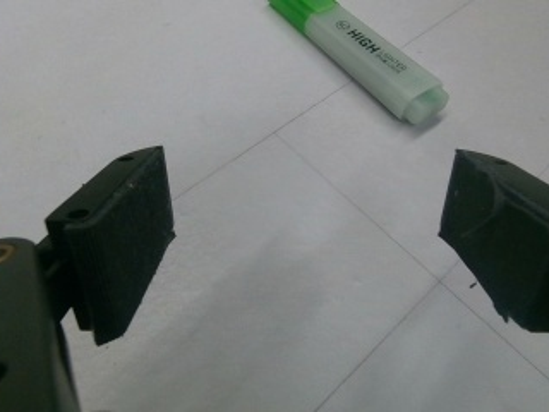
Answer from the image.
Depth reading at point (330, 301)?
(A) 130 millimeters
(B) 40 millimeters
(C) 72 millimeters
(A) 130 millimeters
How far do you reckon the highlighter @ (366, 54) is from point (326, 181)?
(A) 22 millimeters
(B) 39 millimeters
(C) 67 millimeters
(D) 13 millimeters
(C) 67 millimeters
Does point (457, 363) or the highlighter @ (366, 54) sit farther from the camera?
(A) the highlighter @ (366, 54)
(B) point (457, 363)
(A) the highlighter @ (366, 54)
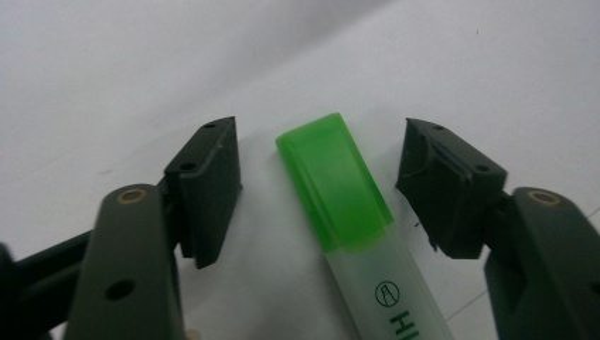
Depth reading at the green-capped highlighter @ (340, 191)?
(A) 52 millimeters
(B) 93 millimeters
(B) 93 millimeters
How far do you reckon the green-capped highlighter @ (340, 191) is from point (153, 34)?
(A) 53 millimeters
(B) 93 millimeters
(B) 93 millimeters
